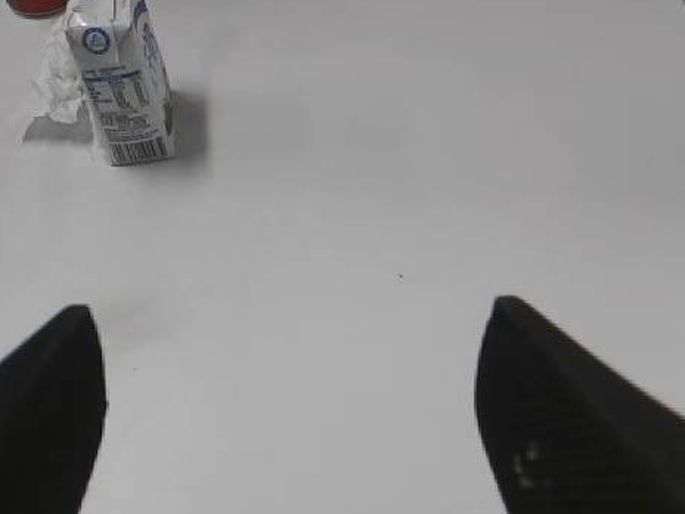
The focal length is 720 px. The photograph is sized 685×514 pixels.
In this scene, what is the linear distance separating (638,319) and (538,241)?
0.062m

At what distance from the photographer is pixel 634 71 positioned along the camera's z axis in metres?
0.467

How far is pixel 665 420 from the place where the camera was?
87 millimetres

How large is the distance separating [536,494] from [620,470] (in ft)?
0.087

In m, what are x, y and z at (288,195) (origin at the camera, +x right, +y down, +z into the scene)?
(-0.031, -0.035, 0.415)

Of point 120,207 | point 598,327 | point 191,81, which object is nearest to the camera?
point 598,327

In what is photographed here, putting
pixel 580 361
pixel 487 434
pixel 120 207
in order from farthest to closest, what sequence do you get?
pixel 120 207 → pixel 487 434 → pixel 580 361

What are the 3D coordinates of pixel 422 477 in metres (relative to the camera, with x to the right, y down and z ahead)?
(0.035, 0.096, 0.328)

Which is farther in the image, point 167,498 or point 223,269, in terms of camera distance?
point 223,269

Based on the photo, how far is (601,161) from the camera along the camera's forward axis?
1.399ft

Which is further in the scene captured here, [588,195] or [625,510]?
[588,195]

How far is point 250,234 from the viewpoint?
0.400m

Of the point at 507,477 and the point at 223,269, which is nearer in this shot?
the point at 507,477

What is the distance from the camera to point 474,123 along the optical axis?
1.458 feet

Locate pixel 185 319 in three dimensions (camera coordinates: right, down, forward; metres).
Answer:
(-0.081, 0.032, 0.371)

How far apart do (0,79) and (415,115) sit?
27.7 centimetres

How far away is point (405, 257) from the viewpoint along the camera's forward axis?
39.1cm

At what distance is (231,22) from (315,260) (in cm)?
21.0

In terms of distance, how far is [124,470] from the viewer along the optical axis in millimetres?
329

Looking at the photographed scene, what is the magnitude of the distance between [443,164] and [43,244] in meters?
0.233

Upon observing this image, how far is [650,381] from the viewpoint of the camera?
1.158ft

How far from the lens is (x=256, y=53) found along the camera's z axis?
48.2 cm

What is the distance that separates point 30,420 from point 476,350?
291 millimetres
